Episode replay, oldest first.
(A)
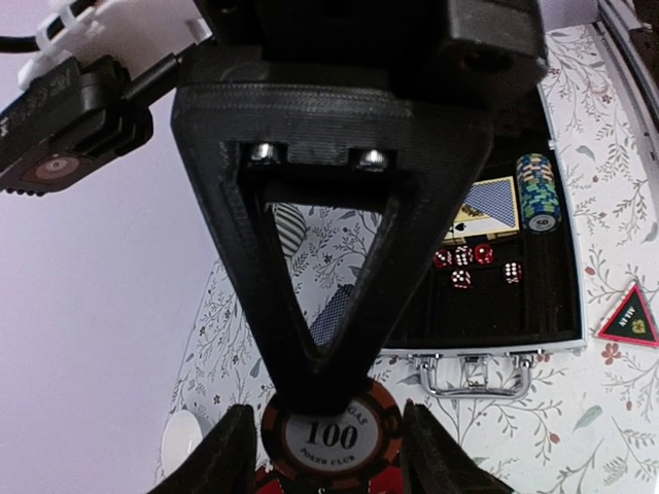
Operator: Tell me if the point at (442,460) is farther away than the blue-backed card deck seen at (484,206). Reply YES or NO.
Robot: NO
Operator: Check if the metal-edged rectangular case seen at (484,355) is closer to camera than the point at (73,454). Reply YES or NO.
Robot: YES
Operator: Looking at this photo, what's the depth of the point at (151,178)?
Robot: ~588 millimetres
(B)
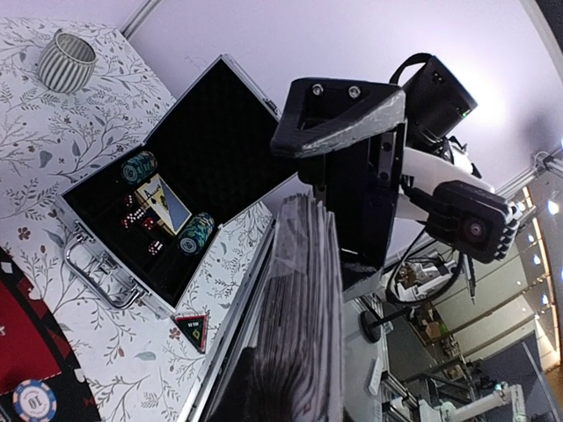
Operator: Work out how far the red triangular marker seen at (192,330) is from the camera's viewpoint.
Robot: ~377 millimetres
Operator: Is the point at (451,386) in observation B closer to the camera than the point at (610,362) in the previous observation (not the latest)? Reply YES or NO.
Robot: NO
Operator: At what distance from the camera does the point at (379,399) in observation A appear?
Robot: ~86 millimetres
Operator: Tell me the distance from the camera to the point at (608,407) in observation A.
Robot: ~202 millimetres
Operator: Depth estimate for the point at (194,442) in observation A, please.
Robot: ~438 millimetres
